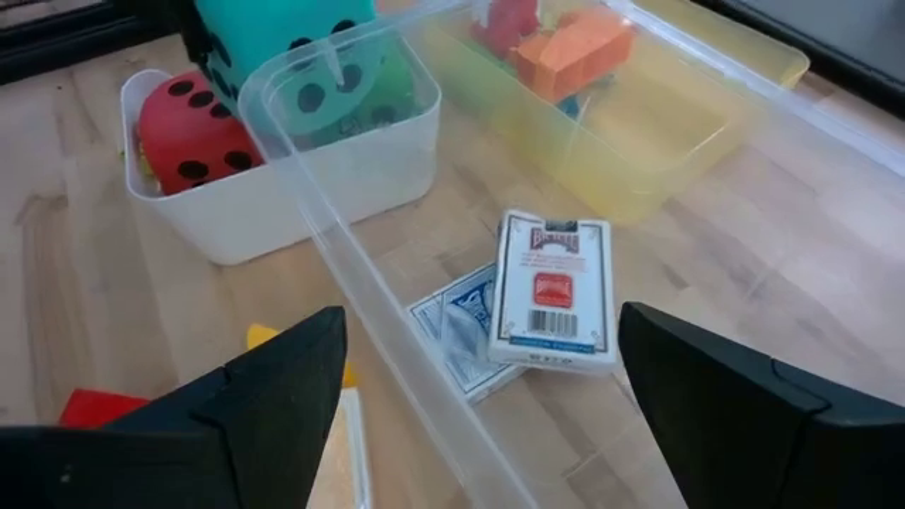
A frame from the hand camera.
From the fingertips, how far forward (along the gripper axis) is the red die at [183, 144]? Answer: approximately 189 millimeters
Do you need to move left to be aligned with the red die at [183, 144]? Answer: yes
